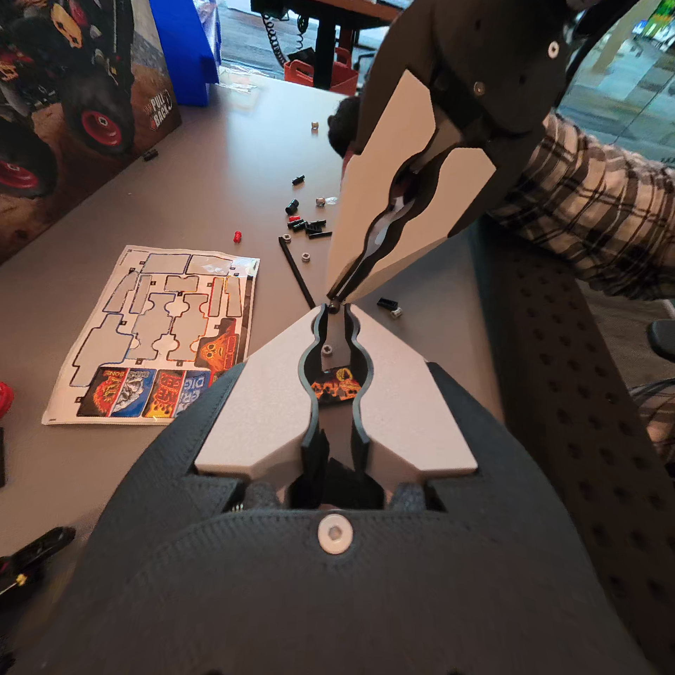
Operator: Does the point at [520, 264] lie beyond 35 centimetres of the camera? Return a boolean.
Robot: false
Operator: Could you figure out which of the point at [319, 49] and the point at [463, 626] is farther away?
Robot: the point at [319, 49]
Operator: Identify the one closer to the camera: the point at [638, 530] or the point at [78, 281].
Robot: the point at [638, 530]
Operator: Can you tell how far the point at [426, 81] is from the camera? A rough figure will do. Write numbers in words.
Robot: thirteen centimetres
